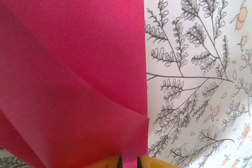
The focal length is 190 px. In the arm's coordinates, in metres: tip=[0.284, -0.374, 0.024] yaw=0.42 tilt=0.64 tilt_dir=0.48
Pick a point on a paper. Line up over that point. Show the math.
Paper: pixel (68, 76)
Where the gripper would land: (124, 158)
Gap right in the picture: about -0.022 m
Gap up in the picture: about 0.049 m
Picture right, in the arm's axes = (cos(yaw), sin(yaw)) = (cos(0.42), sin(0.42)) = (0.913, 0.408)
Picture up, in the arm's axes = (-sin(yaw), cos(yaw)) = (-0.408, 0.913)
Move = gap right * picture right + gap up * picture up = -0.022 * (0.913, 0.408) + 0.049 * (-0.408, 0.913) = (-0.040, 0.036) m
Target = tip + move = (0.284, -0.374) + (-0.040, 0.036) = (0.244, -0.338) m
Distance to move = sqrt((-0.040)^2 + 0.036^2) = 0.054 m
Already lined up (within 0.02 m)? 0.054 >= 0.02, so no
